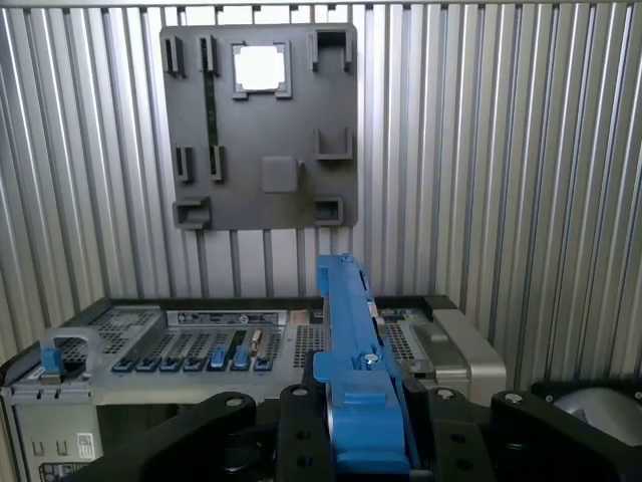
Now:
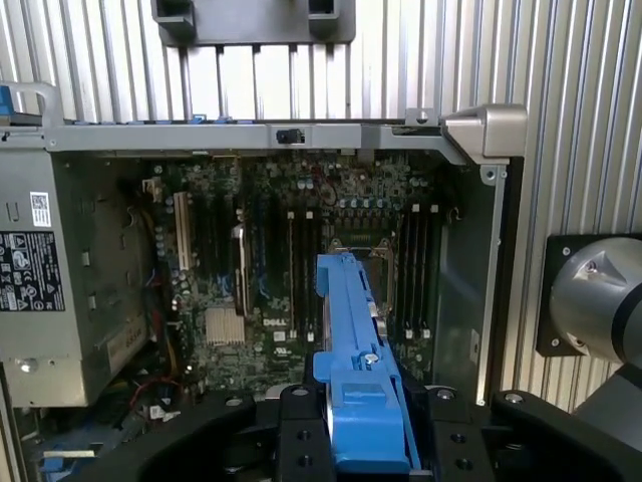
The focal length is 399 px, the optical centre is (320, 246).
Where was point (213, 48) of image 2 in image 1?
[227, 232]
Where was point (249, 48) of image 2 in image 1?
[260, 231]
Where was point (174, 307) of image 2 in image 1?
hidden
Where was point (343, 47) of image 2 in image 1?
[346, 229]
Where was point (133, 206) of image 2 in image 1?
hidden
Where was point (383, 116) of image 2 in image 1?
[383, 288]
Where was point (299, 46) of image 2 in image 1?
[306, 229]
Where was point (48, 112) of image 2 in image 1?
[90, 357]
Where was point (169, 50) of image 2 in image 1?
[186, 233]
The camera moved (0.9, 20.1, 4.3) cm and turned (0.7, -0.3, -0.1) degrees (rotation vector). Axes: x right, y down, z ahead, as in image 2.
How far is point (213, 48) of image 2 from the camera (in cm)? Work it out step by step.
Same point in image 1: (227, 232)
Lens distortion: small
Corrected for the turn = (227, 232) rotated by (-0.7, 0.3, 0.1) degrees = (229, 237)
Shift in y = 237 - 48 = 189 px
Pixels from centre = 237 - 246 = -9 px
Depth = (focal length × move down - pixels from centre × move ahead) / shift = (399 × 20.1 - (-9) × 4.3) / 189 = (8019.9 - (-38.7)) / 189 = 8058.6 / 189 = 42.6 cm
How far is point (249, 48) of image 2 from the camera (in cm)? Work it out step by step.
Same point in image 1: (260, 231)
Lens distortion: small
Corrected for the turn = (260, 231) rotated by (-0.7, 0.3, 0.1) degrees = (262, 236)
Shift in y = 236 - 48 = 188 px
Pixels from centre = 236 - 246 = -10 px
Depth = (focal length × move down - pixels from centre × move ahead) / shift = (399 × 20.1 - (-10) × 4.3) / 188 = (8019.9 - (-43)) / 188 = 8062.9 / 188 = 42.9 cm
